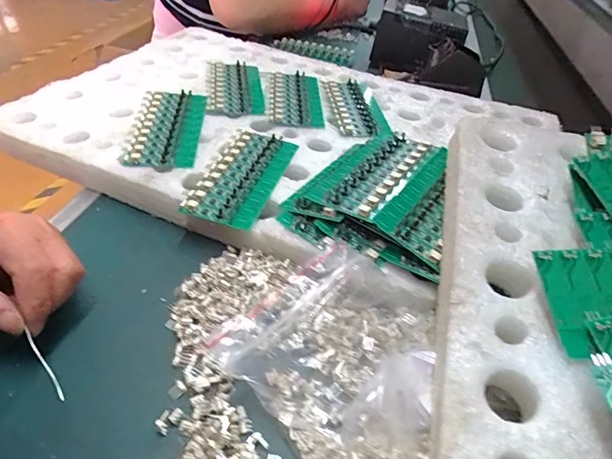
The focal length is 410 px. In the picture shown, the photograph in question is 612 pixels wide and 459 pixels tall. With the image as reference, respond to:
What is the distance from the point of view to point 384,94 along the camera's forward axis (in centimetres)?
54.4

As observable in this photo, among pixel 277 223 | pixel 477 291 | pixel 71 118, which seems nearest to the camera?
pixel 477 291

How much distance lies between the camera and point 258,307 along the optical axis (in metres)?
0.298

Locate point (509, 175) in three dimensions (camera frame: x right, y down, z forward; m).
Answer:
(0.153, -0.041, 0.307)

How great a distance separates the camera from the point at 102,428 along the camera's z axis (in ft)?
0.789

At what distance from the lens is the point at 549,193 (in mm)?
294

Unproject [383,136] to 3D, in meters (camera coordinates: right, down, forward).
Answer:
(0.082, -0.099, 0.432)

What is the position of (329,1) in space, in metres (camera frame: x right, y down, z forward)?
(0.042, -0.411, 0.733)

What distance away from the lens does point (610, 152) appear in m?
0.290

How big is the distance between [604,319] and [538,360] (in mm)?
41

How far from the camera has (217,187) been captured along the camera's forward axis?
0.357m

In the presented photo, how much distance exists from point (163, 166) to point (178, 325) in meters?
0.158

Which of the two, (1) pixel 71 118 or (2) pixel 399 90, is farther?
(2) pixel 399 90

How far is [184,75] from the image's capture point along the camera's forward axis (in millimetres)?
528

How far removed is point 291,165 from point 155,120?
0.152 meters

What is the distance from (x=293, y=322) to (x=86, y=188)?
0.252 meters

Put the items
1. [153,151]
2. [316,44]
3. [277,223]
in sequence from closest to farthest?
[277,223]
[153,151]
[316,44]

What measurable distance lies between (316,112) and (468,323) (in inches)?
13.00

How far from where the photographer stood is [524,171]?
0.313 m

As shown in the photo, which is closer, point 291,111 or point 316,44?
point 291,111

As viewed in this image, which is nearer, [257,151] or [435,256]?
[435,256]

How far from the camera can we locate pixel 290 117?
465 mm

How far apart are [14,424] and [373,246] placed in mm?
256
